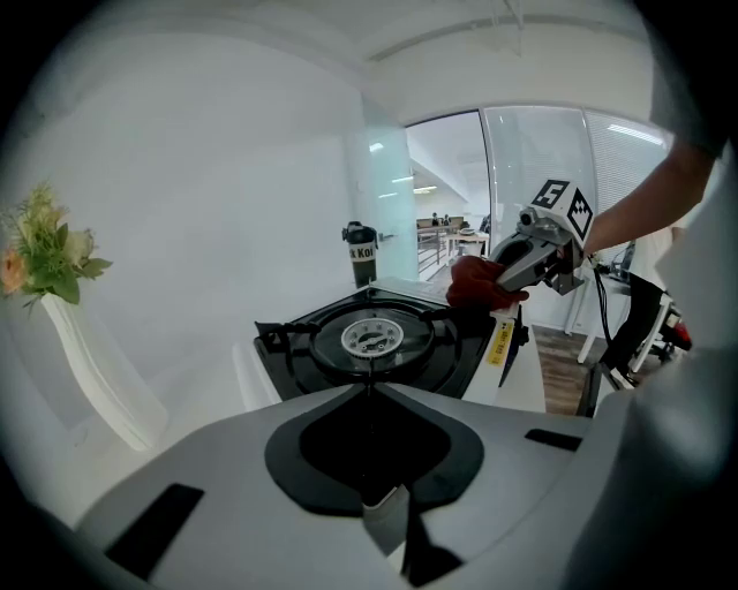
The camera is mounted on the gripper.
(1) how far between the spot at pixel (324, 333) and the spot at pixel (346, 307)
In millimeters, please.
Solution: My estimate is 57 mm.
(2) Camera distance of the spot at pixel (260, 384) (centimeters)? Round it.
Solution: Close to 13 cm.
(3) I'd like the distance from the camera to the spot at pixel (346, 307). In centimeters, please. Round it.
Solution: Looks like 25 cm.
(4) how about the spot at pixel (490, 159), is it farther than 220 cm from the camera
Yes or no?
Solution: No
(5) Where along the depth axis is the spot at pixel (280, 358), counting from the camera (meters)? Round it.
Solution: 0.16 m.
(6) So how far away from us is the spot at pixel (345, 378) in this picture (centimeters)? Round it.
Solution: Roughly 14 cm from the viewpoint.
